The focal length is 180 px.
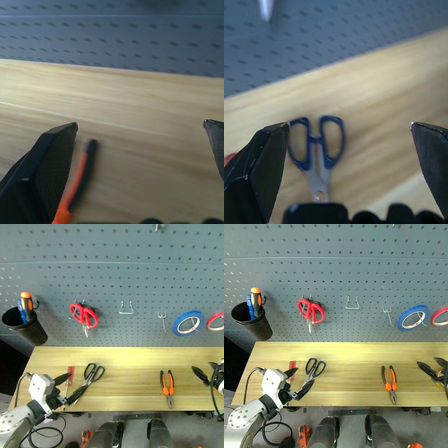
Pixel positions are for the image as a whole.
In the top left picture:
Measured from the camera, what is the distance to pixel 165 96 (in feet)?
0.790

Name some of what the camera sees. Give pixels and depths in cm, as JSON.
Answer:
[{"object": "pliers", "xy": [73, 186], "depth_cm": 20.1}]

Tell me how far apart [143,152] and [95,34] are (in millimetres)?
168

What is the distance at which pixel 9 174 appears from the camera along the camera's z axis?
0.064 meters

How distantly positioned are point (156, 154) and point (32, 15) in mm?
249

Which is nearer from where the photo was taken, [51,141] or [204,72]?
[51,141]

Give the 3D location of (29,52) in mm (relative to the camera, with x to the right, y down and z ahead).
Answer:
(-145, -106, 331)

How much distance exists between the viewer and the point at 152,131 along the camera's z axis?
0.713 ft

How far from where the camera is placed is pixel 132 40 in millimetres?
238

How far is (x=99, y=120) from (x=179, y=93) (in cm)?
11.1

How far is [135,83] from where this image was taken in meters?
0.264

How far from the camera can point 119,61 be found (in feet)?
0.911

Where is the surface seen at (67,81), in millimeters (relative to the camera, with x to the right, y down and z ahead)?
(-71, -48, 298)

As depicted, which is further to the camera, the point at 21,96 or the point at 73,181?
the point at 21,96

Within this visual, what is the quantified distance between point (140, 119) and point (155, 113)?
20 millimetres

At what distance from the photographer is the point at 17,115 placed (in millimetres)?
279

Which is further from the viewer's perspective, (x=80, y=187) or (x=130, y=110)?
(x=130, y=110)

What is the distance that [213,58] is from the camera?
21.9 centimetres
